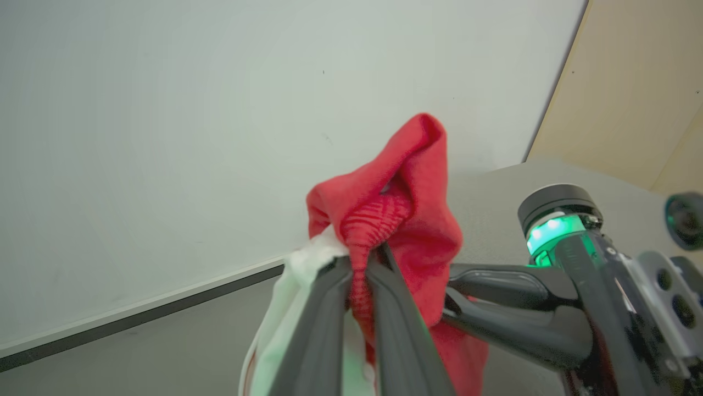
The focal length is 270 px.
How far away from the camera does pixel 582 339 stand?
10.3 cm

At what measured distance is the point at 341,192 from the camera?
0.314 feet

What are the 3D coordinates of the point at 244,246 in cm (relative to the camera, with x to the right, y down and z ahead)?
(-30.4, 10.2, 74.9)

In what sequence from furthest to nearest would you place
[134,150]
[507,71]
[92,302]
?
1. [507,71]
2. [92,302]
3. [134,150]

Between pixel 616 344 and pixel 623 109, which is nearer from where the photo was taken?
pixel 616 344

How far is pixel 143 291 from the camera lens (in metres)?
0.632

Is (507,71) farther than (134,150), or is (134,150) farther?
(507,71)

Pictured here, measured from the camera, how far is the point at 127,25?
1.400 feet

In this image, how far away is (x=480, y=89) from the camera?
1.067 metres

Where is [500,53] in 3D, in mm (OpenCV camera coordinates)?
(579, -614, 1036)

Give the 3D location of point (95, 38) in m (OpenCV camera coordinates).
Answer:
(-0.422, -0.279, 0.410)

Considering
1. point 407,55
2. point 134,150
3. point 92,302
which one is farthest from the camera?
point 407,55

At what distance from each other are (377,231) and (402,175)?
0.022 meters

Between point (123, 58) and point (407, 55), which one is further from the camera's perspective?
point (407, 55)

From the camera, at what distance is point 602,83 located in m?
1.191

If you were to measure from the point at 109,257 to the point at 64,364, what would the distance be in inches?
10.92

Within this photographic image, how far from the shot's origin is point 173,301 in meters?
0.681

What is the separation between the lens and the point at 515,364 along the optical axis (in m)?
0.398

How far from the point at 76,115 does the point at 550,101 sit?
70.78 inches

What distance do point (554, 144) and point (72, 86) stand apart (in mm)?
1799

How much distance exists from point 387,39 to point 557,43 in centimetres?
108.3

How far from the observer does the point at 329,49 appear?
0.650 meters

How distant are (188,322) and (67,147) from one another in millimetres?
491
